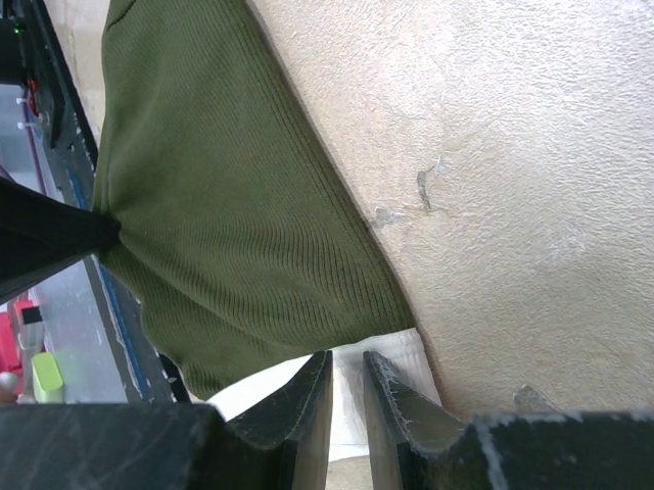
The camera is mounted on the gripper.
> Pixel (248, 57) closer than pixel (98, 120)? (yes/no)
Yes
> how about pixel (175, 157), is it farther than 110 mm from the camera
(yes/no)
Yes
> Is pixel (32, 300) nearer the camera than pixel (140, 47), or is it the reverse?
pixel (140, 47)
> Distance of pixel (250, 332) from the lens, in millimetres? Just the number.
187
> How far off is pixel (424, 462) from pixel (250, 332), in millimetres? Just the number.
151
